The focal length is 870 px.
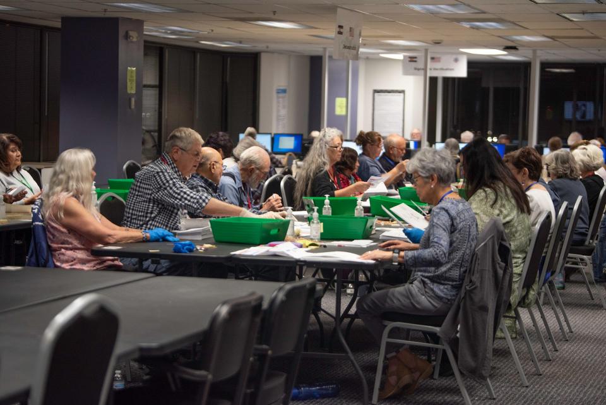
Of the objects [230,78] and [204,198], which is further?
[230,78]

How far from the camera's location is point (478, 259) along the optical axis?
151 inches

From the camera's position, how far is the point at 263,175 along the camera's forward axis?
5.91 meters

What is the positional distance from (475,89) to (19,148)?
656 inches

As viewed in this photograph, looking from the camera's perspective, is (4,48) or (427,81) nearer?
(4,48)

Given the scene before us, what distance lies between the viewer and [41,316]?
8.47ft

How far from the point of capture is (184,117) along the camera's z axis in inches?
695

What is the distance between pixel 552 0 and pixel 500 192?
16.7 ft

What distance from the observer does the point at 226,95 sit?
62.4 ft

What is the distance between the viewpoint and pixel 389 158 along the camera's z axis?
9.16 metres

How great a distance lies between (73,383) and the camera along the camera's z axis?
1.87 metres

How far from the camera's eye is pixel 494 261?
153 inches

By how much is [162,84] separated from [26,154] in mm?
3939

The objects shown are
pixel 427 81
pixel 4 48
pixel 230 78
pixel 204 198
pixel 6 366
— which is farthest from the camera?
pixel 230 78

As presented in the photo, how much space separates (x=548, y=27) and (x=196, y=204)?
27.7 feet

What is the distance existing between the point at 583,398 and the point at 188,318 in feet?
8.72

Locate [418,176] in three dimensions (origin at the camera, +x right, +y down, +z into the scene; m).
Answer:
(0.57, -0.13, 4.24)

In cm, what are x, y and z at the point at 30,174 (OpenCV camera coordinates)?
(-236, -25, 752)

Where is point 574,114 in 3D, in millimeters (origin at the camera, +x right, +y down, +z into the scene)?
(6656, -2165, 21234)

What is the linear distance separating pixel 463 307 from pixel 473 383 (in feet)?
2.96

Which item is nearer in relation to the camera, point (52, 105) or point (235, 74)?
point (52, 105)

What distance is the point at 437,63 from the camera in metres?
17.1

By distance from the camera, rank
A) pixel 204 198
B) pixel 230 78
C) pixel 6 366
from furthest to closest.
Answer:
1. pixel 230 78
2. pixel 204 198
3. pixel 6 366
